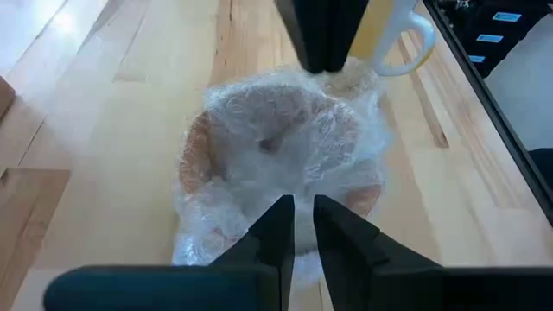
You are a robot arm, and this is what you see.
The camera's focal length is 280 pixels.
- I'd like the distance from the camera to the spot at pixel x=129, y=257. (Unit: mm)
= 185
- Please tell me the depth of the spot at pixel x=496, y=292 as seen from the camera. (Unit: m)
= 0.035
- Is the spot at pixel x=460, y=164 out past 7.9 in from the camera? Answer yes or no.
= Yes
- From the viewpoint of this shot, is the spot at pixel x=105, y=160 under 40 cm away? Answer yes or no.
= Yes
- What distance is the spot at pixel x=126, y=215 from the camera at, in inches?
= 7.9
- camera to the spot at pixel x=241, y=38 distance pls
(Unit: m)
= 0.328
